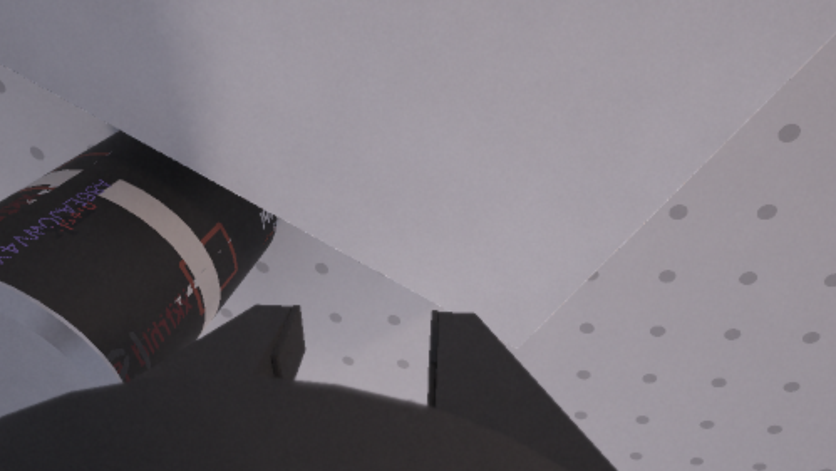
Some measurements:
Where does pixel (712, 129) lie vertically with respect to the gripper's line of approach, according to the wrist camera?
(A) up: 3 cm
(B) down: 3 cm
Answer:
(A) up: 3 cm
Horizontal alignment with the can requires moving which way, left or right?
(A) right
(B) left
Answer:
(B) left
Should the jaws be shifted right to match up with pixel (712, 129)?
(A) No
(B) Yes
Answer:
(B) Yes
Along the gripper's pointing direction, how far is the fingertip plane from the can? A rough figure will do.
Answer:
4 cm
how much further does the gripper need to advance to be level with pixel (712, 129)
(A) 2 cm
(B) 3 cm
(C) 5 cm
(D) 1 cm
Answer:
(C) 5 cm
